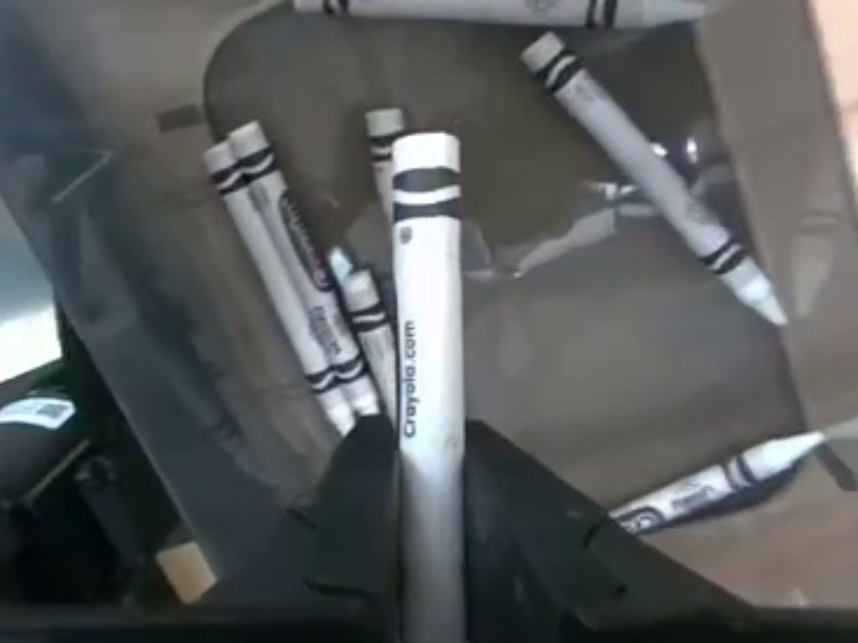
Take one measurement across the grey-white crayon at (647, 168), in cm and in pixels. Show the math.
Actual span ≈ 9.3 cm
Edge pixels: (534, 42), (784, 321)
Span in the image = sqrt((784 - 534)^2 + (321 - 42)^2) = 375 px
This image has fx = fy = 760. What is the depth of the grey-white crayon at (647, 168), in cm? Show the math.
Distance = focal length * actual span / span in the image = 760 * 9.3 / 375 = 18.8 cm
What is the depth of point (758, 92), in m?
0.18
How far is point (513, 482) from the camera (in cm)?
8.3
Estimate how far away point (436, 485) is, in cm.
9.0
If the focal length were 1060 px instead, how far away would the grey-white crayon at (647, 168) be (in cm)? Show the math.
Distance = focal length * actual span / span in the image = 1060 * 9.3 / 375 = 26.3 cm
